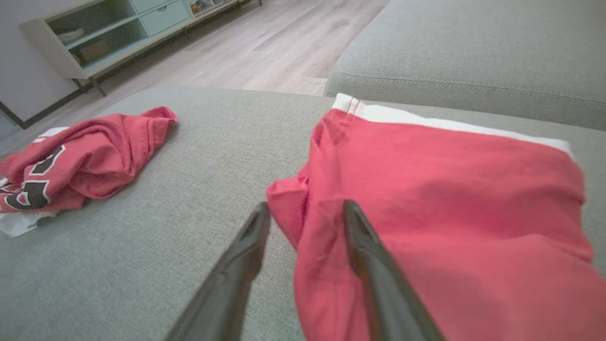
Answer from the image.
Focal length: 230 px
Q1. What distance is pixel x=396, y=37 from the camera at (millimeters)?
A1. 446 millimeters

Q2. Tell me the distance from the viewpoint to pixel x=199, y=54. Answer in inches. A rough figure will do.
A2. 68 inches

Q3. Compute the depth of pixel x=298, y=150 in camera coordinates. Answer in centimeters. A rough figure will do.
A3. 24 centimeters

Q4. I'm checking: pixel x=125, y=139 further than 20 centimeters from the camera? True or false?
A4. True

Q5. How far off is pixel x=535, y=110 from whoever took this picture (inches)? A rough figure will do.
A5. 13 inches

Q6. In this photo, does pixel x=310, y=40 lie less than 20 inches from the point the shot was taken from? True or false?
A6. False

